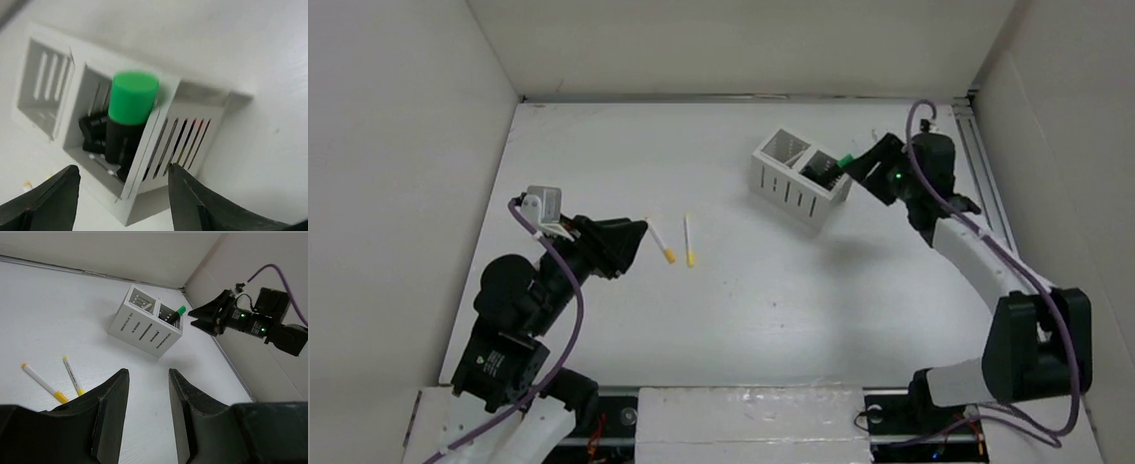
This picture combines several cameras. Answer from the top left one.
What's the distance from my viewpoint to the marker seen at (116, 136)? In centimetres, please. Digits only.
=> 18.1
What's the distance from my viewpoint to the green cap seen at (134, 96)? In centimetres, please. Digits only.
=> 15.9
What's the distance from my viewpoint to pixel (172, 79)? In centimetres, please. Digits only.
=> 17.5
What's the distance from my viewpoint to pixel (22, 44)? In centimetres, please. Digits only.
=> 52.0
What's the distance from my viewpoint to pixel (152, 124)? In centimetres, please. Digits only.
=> 17.5
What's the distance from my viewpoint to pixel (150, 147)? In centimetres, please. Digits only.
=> 17.8
